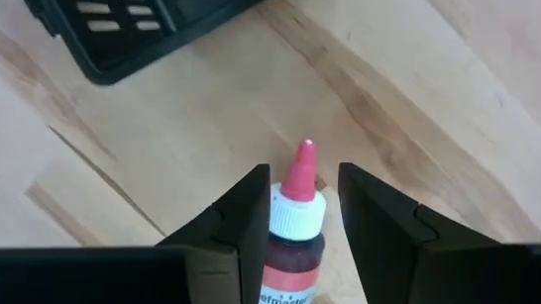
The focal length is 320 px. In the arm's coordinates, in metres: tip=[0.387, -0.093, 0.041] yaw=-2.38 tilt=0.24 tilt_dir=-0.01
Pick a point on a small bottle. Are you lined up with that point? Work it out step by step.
Small bottle: pixel (298, 203)
Where the gripper would land: (320, 146)
Gap right in the picture ≈ -0.007 m
Gap up in the picture ≈ -0.021 m
Picture right, in the arm's axes = (cos(yaw), sin(yaw)) = (cos(-2.38), sin(-2.38)) = (-0.724, -0.690)
Picture up, in the arm's axes = (-sin(yaw), cos(yaw)) = (0.690, -0.724)
Move = gap right × picture right + gap up × picture up = -0.007 × (-0.724, -0.690) + (-0.021) × (0.690, -0.724) = (-0.009, 0.020) m
Goal = tip + move = (0.387, -0.093) + (-0.009, 0.020) = (0.378, -0.073) m
Length of the move = √((-0.009)² + 0.020²) = 0.022 m
Lined up (within 0.02 m)? 0.022 ≥ 0.02, so no
